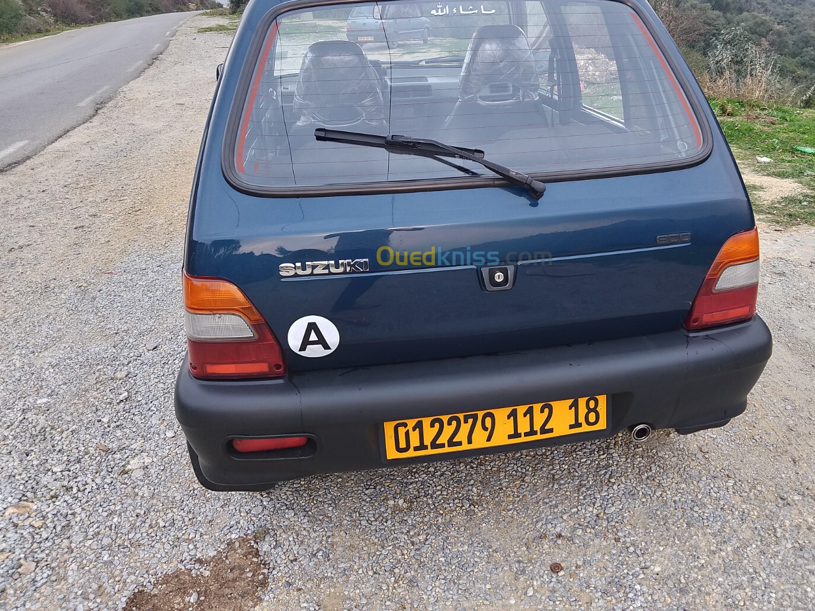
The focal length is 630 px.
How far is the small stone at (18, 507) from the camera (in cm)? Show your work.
Edges: (5, 509), (34, 507)
Actual size: about 10.6 cm
Apparent size = sqrt((34 - 5)^2 + (509 - 507)^2) = 29 px
Distance from the camera = focal length * actual size / apparent size = 630 * 10.6 / 29 = 230.3 cm
